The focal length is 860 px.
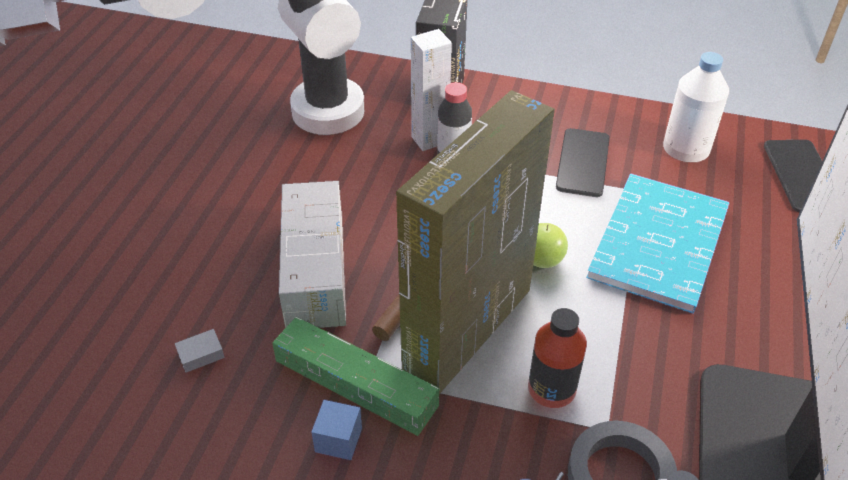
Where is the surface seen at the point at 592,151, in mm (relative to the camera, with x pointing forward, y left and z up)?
(1284, -252, 132)

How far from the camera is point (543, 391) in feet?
3.173

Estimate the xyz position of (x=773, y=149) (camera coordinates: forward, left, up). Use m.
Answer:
(1.290, -0.524, 0.136)

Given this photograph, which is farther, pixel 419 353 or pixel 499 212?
pixel 419 353

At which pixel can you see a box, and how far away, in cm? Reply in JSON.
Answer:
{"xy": [357, 375], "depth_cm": 97.1}

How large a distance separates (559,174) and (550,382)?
1.296 ft

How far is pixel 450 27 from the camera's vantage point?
1.258m

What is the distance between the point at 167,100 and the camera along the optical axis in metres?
1.385

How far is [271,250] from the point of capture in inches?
45.51

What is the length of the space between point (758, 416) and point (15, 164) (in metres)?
1.076

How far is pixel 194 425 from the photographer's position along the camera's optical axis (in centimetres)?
96.9

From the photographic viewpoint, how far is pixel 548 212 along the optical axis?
1205 mm

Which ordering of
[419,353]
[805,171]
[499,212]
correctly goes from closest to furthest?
[499,212] → [419,353] → [805,171]

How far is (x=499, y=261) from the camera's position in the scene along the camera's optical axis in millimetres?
962

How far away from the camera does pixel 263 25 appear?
9.275 ft

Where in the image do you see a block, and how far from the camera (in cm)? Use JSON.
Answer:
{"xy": [199, 350], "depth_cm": 102.0}

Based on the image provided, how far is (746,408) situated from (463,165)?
0.443 m

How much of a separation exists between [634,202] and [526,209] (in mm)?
299

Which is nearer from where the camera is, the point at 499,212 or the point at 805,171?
the point at 499,212
